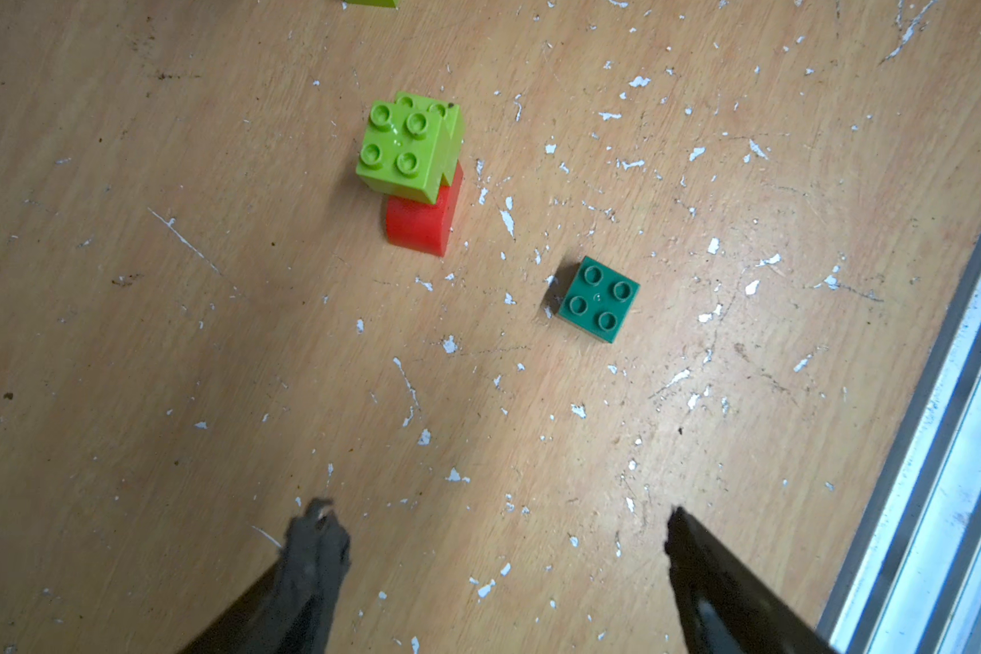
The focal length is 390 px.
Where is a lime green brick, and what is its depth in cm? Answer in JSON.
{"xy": [405, 145], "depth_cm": 16.4}
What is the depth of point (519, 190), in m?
0.219
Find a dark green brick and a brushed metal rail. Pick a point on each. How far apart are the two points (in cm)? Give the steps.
Dark green brick: pixel (598, 299), depth ≈ 19.6 cm
Brushed metal rail: pixel (946, 442), depth ≈ 20.2 cm
Offset in the image plane ≈ 19.8 cm
Depth offset = 20.2 − 19.6 = 0.6 cm
Straight-line distance = √(offset in the image plane² + depth offset²) = √(19.8² + 0.6²) = 19.8 cm
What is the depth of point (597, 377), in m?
0.213
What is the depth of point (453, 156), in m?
0.191
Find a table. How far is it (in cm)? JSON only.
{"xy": [173, 323], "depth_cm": 22.6}
